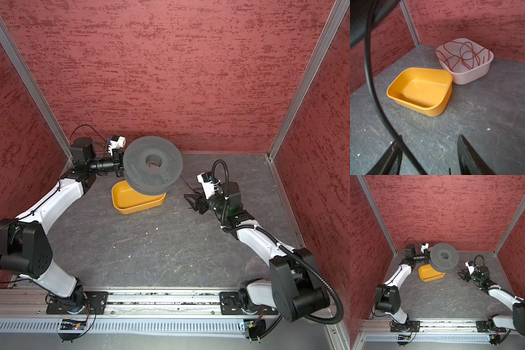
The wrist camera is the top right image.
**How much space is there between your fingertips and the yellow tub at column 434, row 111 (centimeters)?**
19.5

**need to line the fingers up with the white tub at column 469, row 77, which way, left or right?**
right

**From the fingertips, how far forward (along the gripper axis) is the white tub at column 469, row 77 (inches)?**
9.9

